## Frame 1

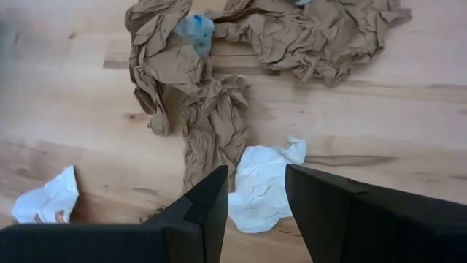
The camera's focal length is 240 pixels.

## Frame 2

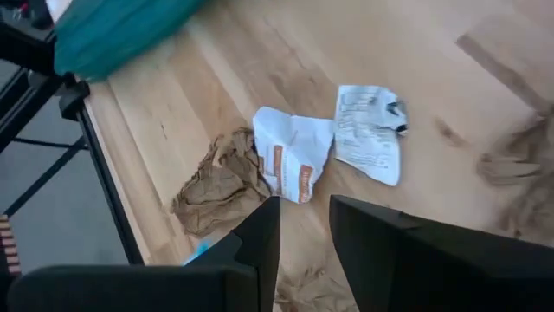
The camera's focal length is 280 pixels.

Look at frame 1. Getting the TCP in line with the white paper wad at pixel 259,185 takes 1 centimetre right and 4 centimetres down.
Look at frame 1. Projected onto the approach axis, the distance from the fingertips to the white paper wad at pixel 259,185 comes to 5 centimetres.
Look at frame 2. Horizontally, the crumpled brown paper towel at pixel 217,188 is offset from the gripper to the left.
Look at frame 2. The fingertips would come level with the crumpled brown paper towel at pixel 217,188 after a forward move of 13 centimetres.
